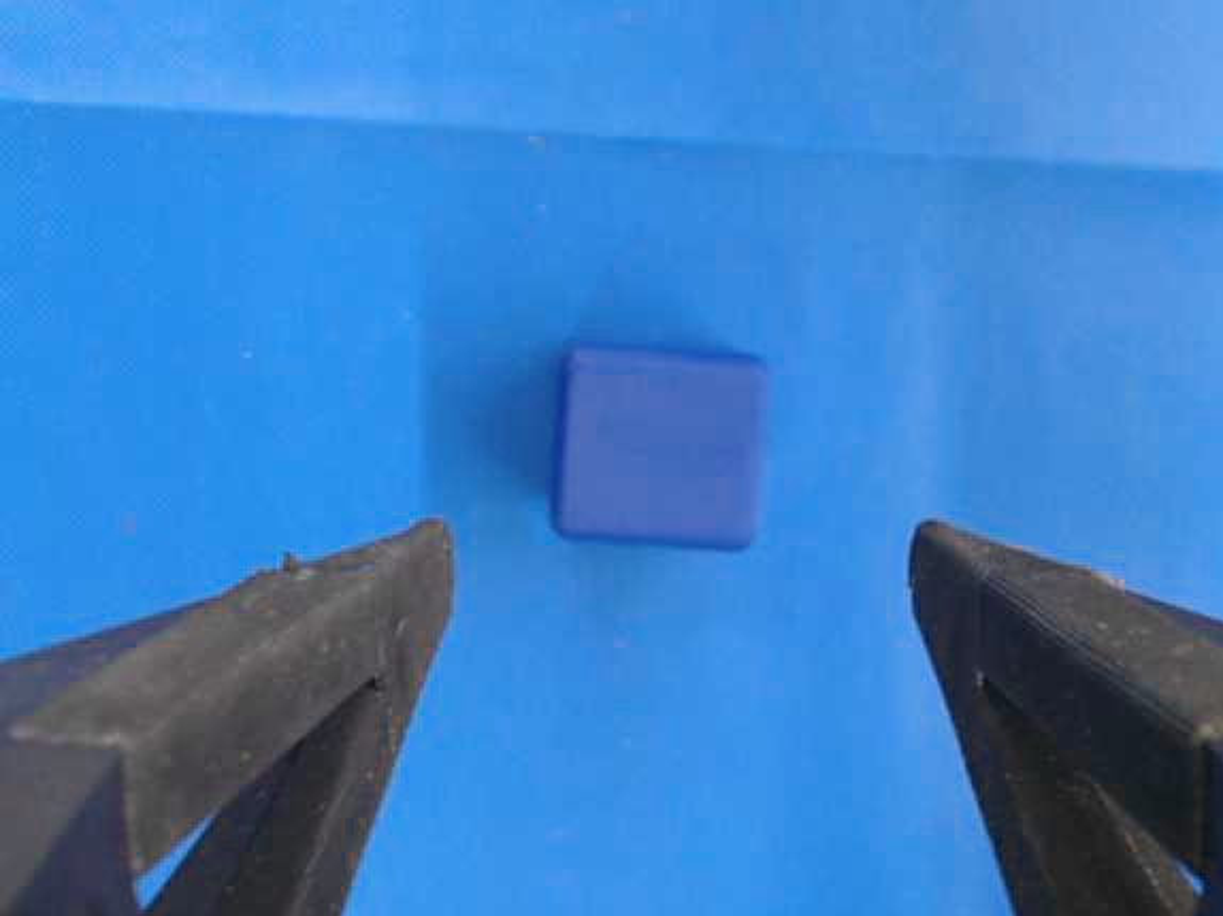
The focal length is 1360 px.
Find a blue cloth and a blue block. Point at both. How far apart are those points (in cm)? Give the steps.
Blue cloth: at (1066, 258), depth: about 30.4 cm
Blue block: at (659, 448), depth: about 26.3 cm
Offset across the image: about 10.1 cm
Depth offset = 30.4 - 26.3 = 4.1 cm
Total distance = sqrt(offset across the image^2 + depth offset^2) = sqrt(10.1^2 + 4.1^2) = 10.9 cm
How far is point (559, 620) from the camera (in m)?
0.31
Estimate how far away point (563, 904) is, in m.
0.32
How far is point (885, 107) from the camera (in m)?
0.30
